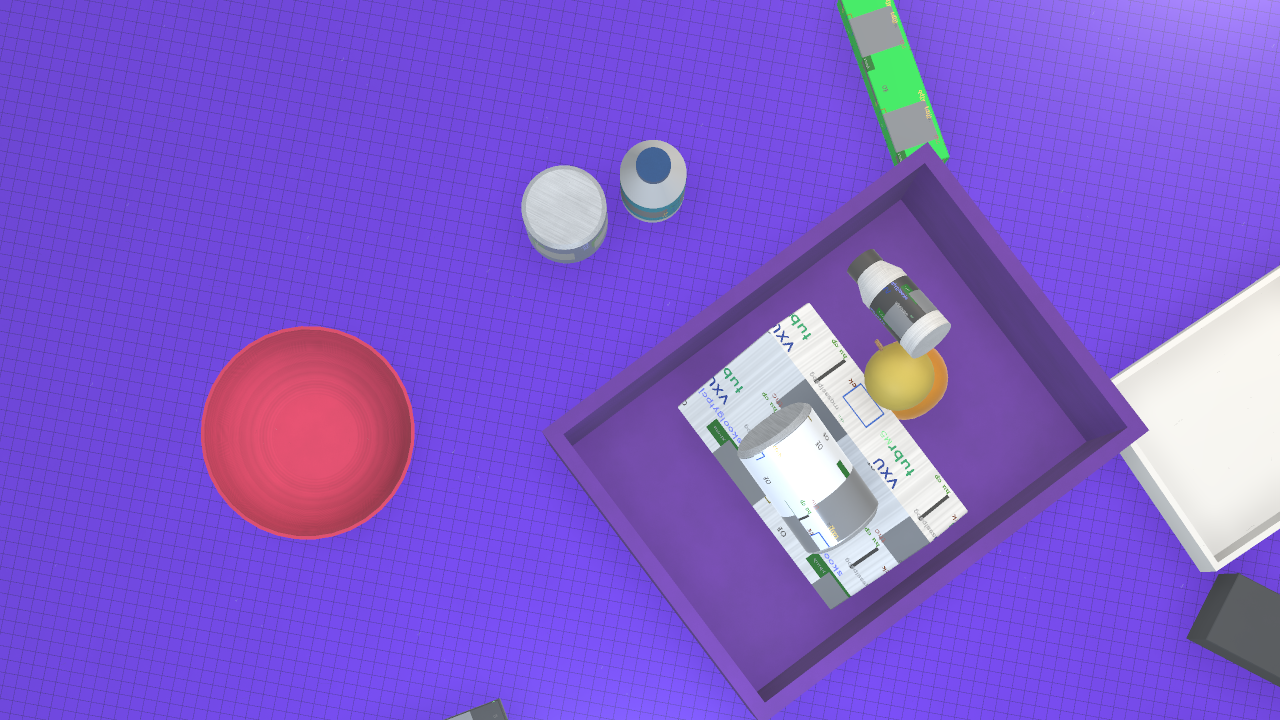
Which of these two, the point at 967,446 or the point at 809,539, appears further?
the point at 967,446

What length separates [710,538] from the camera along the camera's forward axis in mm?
2559

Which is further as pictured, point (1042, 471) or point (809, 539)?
point (1042, 471)

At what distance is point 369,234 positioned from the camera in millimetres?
2585

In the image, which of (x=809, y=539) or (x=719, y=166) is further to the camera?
(x=719, y=166)

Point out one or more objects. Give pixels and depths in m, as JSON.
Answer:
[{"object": "bottle", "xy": [652, 181], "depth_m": 2.429}]

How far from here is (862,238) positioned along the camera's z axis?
2582 millimetres

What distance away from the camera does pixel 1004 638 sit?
8.382 ft

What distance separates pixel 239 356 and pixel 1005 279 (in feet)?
2.203

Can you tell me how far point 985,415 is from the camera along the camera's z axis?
2.568 m

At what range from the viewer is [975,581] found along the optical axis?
255.9 centimetres

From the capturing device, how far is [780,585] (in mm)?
2556

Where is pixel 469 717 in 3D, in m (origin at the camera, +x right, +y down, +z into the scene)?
(-0.150, 0.314, 2.509)

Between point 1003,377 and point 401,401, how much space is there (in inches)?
21.28

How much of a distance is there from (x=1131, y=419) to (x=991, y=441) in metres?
0.234

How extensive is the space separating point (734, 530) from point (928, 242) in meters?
0.314

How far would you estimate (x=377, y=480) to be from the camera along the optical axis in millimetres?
2545

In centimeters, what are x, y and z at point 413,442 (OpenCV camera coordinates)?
(-19.8, 7.2, 250.3)
